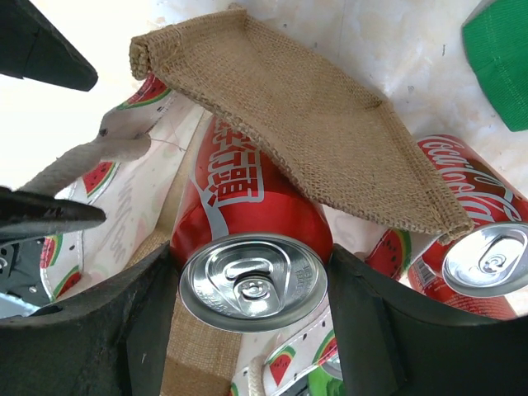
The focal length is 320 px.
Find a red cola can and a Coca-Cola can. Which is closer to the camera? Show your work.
Red cola can: pixel (252, 243), depth: about 10.5 cm
Coca-Cola can: pixel (484, 264), depth: about 17.4 cm
Comparison: 10.5 < 17.4
Closer to the camera: red cola can
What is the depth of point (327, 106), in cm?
20.9
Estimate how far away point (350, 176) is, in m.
0.140
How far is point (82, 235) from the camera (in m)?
0.175
